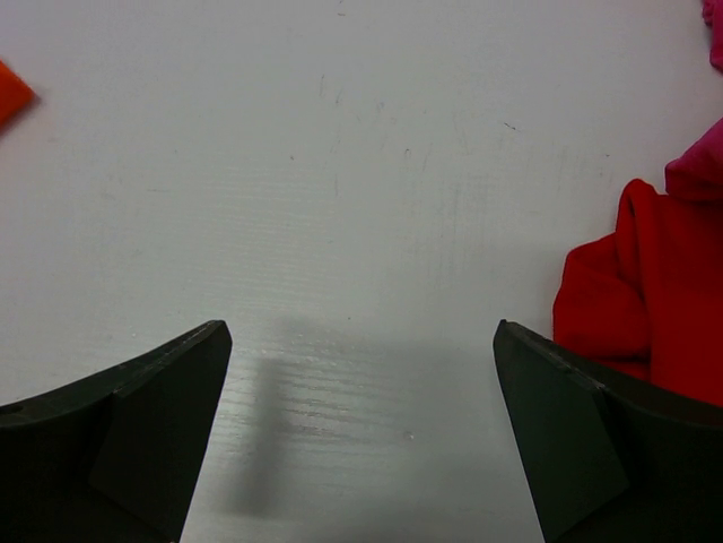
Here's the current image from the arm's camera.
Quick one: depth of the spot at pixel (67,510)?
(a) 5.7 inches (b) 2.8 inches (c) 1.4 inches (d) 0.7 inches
b
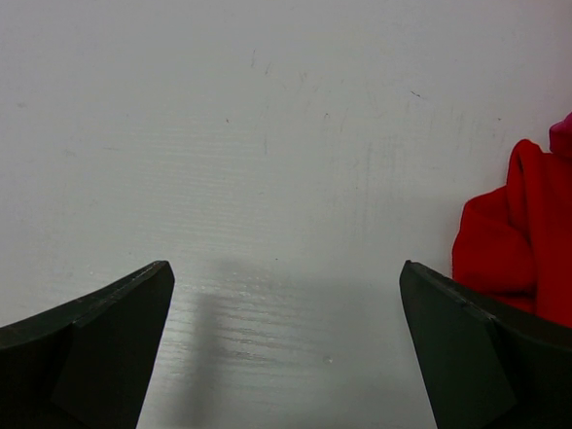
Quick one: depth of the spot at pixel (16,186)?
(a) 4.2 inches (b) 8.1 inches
b
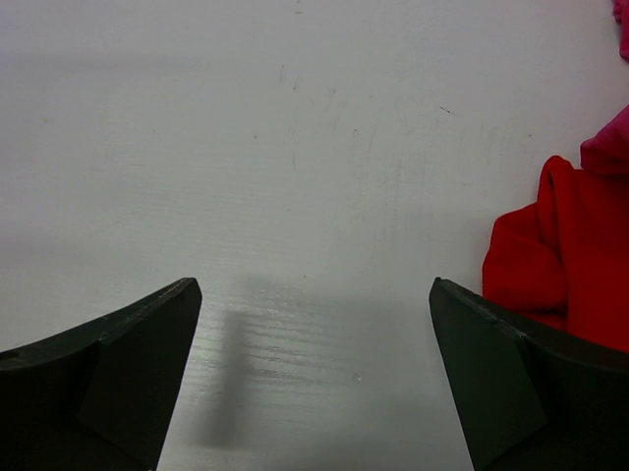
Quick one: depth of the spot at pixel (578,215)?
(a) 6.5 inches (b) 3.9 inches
a
